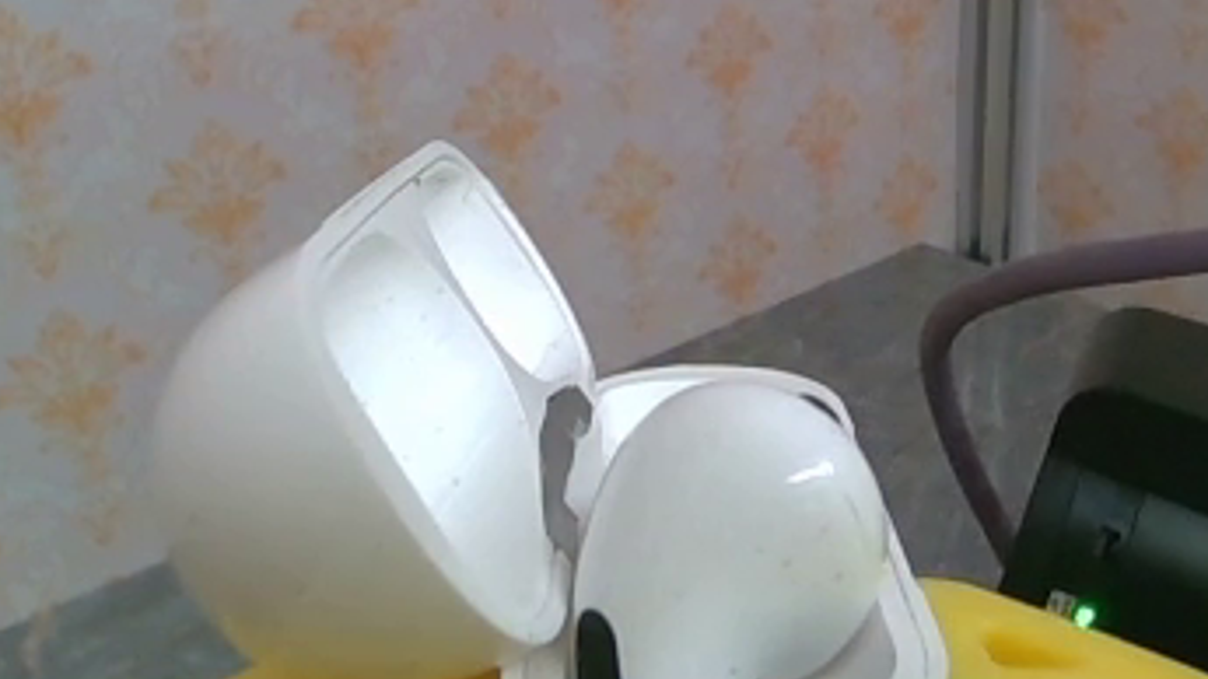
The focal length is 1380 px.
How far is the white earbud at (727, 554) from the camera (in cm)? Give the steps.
True size ~ 1.6 cm
Endpoints: (579, 554), (887, 554)
Apparent size = 887 - 579 = 308 px
Distance = focal length * true size / apparent size = 1380 * 1.6 / 308 = 7.2 cm
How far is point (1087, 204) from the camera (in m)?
0.868
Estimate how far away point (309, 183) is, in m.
0.603
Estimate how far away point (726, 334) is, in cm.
78.3
